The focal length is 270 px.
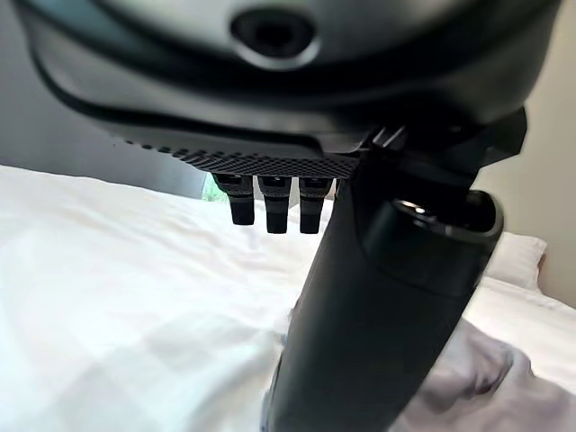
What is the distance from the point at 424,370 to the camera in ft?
0.23

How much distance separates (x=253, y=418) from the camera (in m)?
0.13

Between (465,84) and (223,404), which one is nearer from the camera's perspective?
(465,84)

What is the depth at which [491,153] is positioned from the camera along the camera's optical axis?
61mm

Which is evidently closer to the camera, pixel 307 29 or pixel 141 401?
pixel 307 29

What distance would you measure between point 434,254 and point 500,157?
31mm

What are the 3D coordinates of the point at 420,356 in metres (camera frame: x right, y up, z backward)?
(0.029, -0.032, -0.067)

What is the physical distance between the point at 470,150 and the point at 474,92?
13 millimetres

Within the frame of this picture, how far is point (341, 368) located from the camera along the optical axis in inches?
2.95

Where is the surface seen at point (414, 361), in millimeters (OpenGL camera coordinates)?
(28, -33, -68)

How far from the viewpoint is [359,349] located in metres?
0.07

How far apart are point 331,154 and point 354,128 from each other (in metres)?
0.01

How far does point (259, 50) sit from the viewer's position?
0.05 m

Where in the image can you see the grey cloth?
[476, 379]

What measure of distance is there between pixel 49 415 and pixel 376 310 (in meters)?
0.14

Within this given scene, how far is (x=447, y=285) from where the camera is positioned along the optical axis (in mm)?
57

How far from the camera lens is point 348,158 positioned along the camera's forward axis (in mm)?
74

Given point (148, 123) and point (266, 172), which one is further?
point (266, 172)
